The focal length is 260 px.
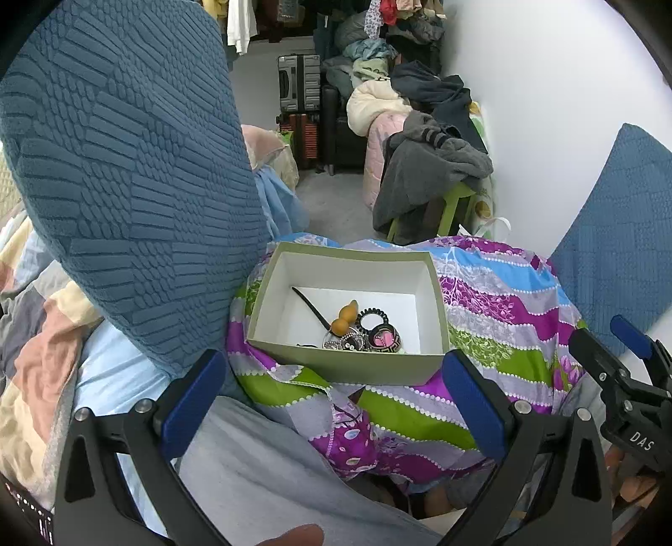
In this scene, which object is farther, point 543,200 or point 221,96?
point 543,200

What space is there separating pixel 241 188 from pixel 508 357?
1.751 ft

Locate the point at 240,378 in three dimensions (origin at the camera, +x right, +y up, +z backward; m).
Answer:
(-0.119, -0.131, -0.302)

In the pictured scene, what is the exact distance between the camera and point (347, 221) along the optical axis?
1305 millimetres

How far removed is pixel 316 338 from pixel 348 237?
86.4 cm

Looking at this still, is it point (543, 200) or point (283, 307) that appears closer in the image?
point (283, 307)

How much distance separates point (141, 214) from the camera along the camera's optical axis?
0.173 metres

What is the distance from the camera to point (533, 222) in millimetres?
653

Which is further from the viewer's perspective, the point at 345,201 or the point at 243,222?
the point at 345,201

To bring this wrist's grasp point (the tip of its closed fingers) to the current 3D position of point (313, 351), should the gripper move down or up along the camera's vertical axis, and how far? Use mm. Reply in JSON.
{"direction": "down", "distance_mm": 48}

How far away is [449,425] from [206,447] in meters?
0.313

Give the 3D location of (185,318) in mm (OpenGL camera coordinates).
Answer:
(-153, -43, -235)

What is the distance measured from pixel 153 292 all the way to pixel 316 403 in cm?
20.2

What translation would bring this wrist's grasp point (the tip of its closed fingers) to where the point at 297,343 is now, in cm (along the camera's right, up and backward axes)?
(-5.6, -7.0, -26.5)

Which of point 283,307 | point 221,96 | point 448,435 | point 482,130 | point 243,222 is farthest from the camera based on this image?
point 482,130

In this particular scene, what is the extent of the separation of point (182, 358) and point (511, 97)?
3.889 feet

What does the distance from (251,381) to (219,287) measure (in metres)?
0.128

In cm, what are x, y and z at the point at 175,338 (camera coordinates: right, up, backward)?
(-15.3, -6.0, -21.3)

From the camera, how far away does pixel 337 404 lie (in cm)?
25.2

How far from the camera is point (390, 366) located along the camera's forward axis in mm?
292

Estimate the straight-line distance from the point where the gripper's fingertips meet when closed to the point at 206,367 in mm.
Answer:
65

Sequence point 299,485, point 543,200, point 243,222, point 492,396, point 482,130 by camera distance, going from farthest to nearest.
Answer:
point 482,130 → point 543,200 → point 243,222 → point 299,485 → point 492,396

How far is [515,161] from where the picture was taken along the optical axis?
707mm

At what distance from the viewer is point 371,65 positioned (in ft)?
3.491

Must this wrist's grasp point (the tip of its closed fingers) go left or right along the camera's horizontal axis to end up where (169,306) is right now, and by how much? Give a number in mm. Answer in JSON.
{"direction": "left", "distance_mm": 155}

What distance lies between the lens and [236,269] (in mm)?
371

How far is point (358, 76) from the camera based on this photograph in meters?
1.145
